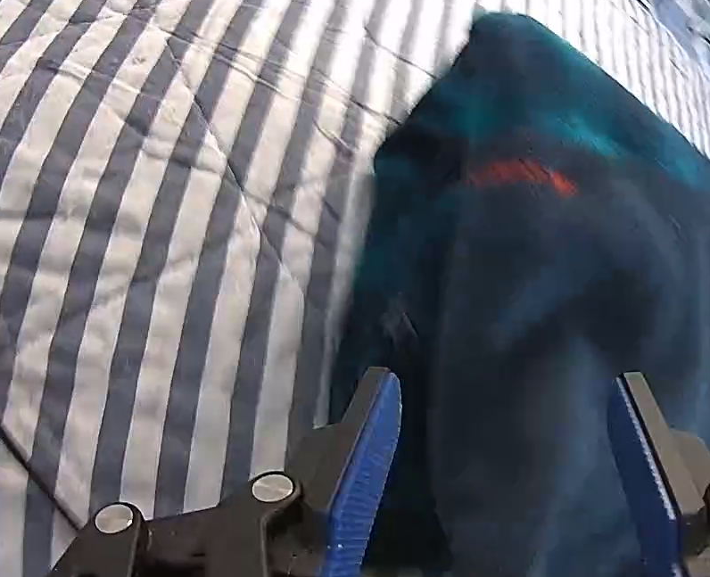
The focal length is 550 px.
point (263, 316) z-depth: 8 in
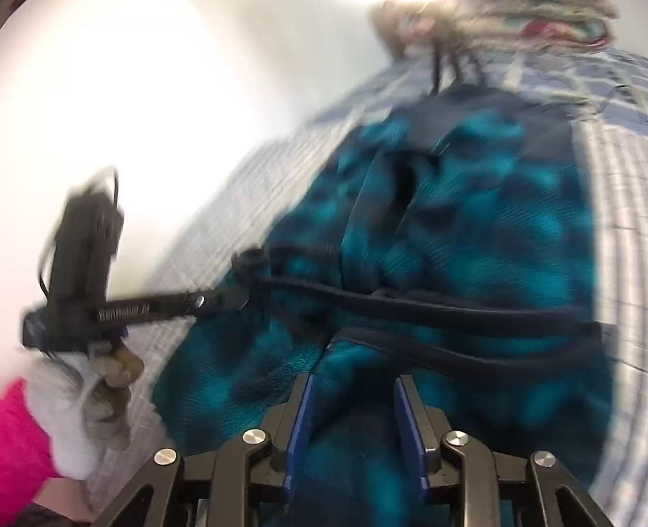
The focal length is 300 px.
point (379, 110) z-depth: 24 in
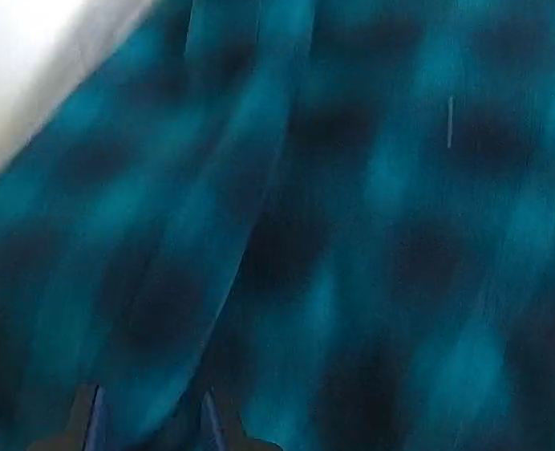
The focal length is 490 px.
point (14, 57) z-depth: 15 in
